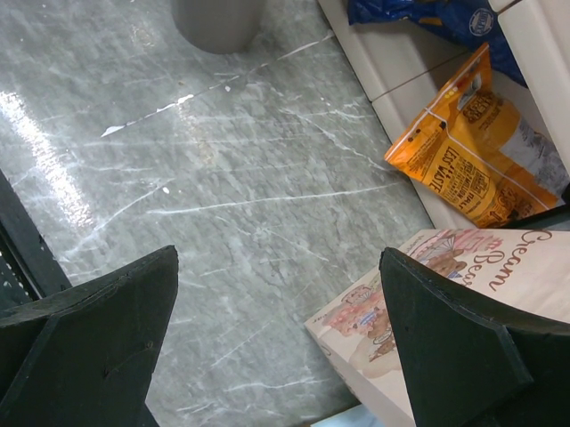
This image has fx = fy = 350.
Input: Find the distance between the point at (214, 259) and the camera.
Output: Depth: 41.1 cm.
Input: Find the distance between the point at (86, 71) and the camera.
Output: Depth: 38.2 cm.
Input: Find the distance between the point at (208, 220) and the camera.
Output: Depth: 41.1 cm.
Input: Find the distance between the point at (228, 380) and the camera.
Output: Depth: 41.0 cm.
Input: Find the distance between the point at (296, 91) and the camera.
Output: Depth: 44.5 cm.
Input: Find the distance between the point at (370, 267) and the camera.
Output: Depth: 46.3 cm.
